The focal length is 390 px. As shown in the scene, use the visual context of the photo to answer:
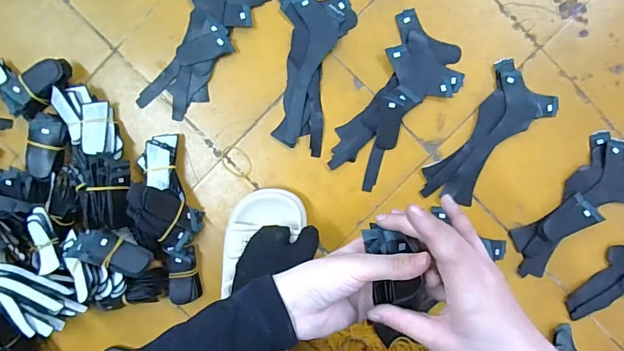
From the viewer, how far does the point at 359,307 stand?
0.333 meters

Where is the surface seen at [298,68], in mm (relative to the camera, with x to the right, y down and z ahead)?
(-17, -140, 523)

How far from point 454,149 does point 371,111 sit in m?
0.125

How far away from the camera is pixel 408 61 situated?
51.2cm

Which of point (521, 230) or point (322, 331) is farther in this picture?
point (521, 230)

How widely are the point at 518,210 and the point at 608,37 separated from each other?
254 millimetres

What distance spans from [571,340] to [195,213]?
1.800 feet

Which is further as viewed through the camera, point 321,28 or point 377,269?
point 321,28

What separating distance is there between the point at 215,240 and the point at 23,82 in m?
0.310

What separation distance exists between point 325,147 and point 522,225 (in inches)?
11.42

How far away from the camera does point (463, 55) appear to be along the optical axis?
51.3 centimetres

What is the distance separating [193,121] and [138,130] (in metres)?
0.073

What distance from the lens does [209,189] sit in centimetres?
55.2

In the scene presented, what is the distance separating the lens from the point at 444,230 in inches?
9.42

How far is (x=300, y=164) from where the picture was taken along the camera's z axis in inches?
21.21

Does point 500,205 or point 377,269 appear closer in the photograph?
point 377,269

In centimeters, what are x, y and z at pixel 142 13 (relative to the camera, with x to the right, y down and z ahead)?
(-22.1, -21.3, 53.3)

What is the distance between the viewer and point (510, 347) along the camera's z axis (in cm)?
25.9

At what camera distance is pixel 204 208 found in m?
0.554

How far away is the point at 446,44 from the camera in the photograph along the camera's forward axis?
1.681 feet

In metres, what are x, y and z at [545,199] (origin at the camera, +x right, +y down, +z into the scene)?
(0.318, 0.033, 0.522)
